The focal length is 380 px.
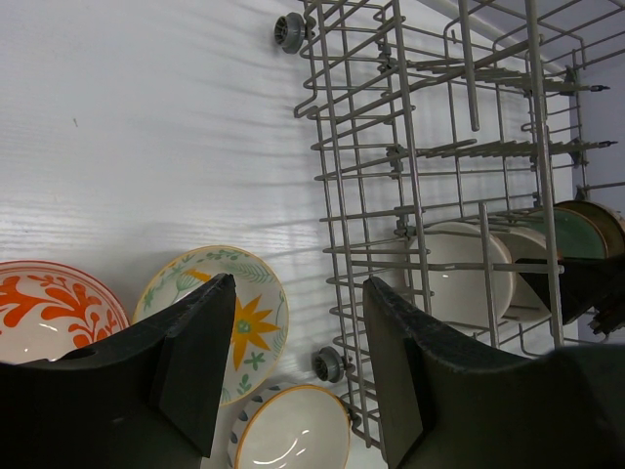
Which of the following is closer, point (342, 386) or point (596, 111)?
point (342, 386)

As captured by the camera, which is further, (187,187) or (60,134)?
(187,187)

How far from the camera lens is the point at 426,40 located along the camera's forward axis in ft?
1.65

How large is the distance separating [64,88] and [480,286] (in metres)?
0.40

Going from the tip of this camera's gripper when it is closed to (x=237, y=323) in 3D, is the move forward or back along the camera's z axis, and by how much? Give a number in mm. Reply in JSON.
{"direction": "forward", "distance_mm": 185}

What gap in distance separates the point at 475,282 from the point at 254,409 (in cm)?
24.7

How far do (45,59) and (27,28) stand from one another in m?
0.02

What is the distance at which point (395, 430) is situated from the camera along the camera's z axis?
0.306 feet

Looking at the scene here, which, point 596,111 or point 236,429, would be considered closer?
point 236,429

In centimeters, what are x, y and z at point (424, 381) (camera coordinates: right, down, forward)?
(2.0, 2.5, 6.8)

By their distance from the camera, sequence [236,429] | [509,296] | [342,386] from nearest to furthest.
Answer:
[236,429] < [509,296] < [342,386]

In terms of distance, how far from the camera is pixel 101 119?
29.5cm

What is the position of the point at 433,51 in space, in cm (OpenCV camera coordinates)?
(15.8, -25.3, 51.0)

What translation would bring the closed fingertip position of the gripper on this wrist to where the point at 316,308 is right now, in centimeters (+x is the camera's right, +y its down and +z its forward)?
(0.7, 5.4, 24.6)

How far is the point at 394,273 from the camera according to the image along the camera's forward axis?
451mm

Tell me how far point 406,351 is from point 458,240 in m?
0.36

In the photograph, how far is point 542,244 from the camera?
0.39 meters

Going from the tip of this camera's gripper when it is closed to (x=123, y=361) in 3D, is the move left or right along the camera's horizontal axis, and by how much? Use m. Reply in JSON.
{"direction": "left", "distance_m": 0.028}

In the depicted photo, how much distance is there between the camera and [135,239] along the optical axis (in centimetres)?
30.4

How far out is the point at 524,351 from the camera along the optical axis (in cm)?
59.2

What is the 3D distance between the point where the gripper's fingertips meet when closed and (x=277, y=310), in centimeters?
18.3

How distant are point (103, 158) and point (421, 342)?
0.973 feet

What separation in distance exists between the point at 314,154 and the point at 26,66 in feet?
0.81

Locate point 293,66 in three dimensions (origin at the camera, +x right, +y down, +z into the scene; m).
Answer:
(-0.023, -0.178, 0.393)

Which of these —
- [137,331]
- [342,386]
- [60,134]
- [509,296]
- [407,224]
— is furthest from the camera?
[407,224]

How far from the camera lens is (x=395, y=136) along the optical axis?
45.7 cm

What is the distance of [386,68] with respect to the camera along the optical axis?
0.44 meters
